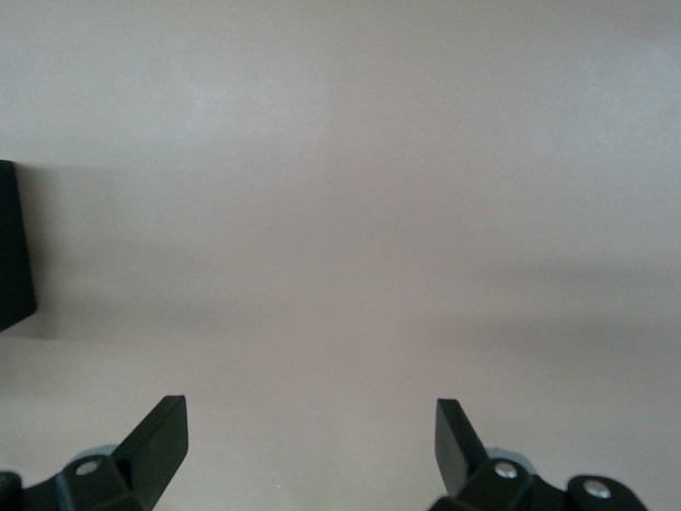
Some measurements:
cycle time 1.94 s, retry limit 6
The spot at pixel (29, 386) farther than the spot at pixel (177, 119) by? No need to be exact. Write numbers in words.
twelve centimetres
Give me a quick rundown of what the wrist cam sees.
Mostly a bare, pale grey surface with soft shadows and faint reflections. Two black gripper fingers reach in from the bottom corners, and part of a dark, straight-edged object shows at the left edge. Nothing is between the fingers.
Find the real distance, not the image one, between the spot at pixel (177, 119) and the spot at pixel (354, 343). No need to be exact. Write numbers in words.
thirty-seven centimetres
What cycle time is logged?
The logged cycle time is 1.94 s.
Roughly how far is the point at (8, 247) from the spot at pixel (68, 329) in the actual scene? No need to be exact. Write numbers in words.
fourteen centimetres
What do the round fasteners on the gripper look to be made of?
Shiny metal, maybe steel
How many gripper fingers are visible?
Two
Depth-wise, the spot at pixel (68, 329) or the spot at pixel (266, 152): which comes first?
the spot at pixel (266, 152)
